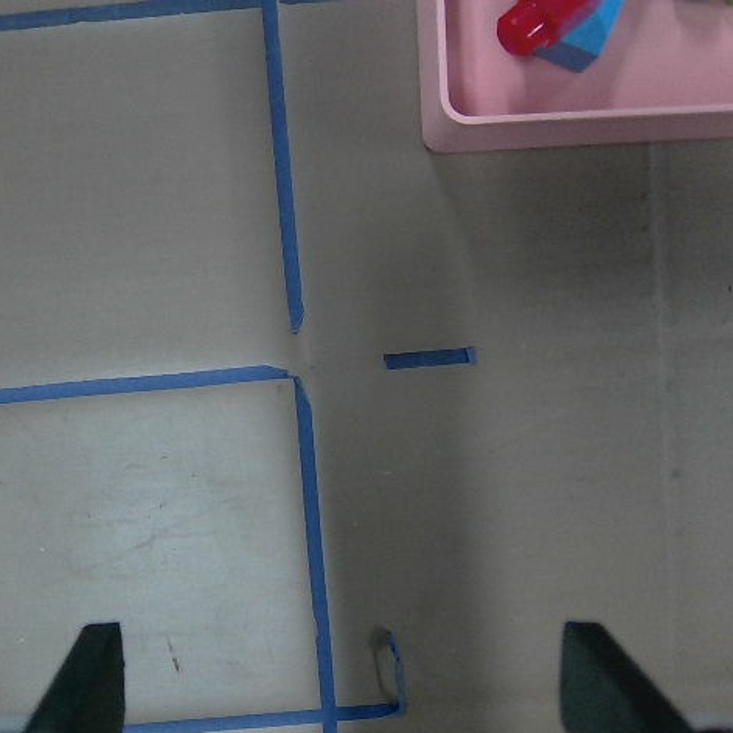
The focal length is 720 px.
Question: How does the arm need to move the fingertips, in the gripper frame, to reach the blue block? A rough figure will do.
Answer: 0.16m right, 0.22m up and 0.29m forward in the gripper frame.

